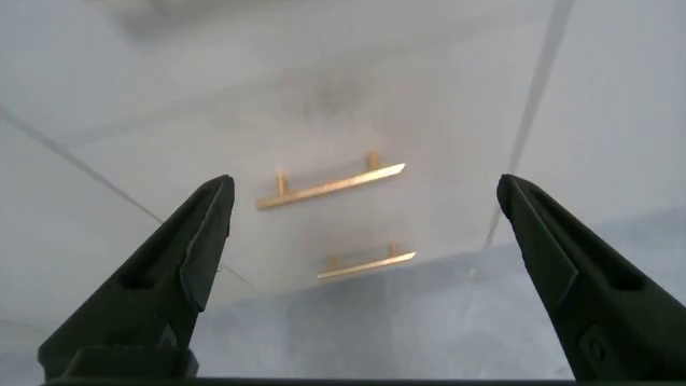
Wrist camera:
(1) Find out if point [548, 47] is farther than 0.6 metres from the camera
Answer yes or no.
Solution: No.
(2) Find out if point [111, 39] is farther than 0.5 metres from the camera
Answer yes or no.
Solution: No.
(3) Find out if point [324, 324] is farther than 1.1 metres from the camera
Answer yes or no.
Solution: No.
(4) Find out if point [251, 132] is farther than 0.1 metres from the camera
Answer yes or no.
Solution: Yes.
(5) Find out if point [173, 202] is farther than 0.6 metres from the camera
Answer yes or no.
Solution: No.
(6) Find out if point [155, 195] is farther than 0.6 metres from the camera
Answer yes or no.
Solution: No.
